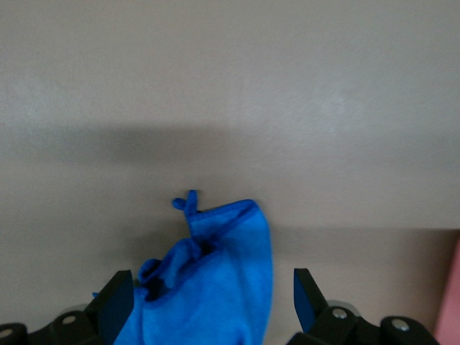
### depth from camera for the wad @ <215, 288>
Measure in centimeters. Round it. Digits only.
21

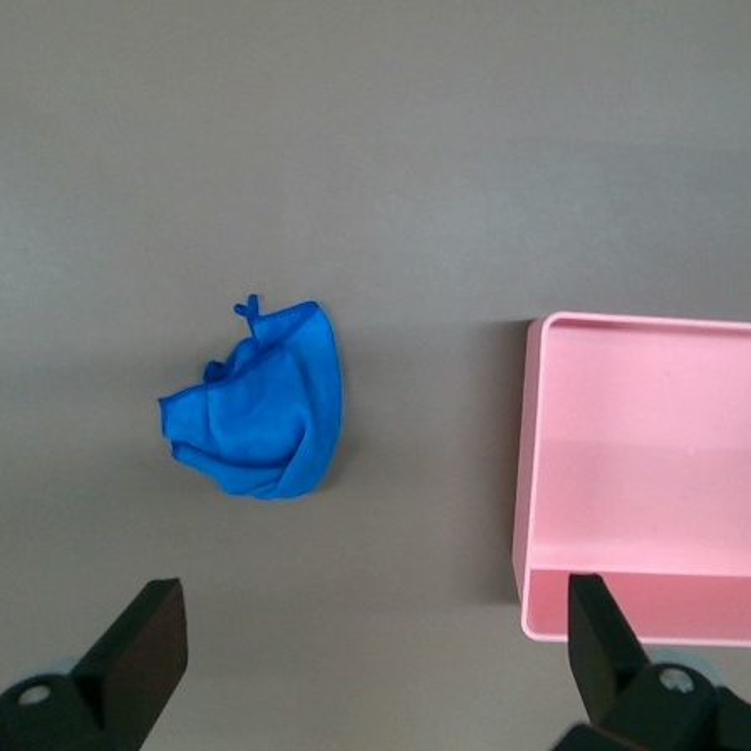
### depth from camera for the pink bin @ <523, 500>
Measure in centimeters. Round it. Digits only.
52

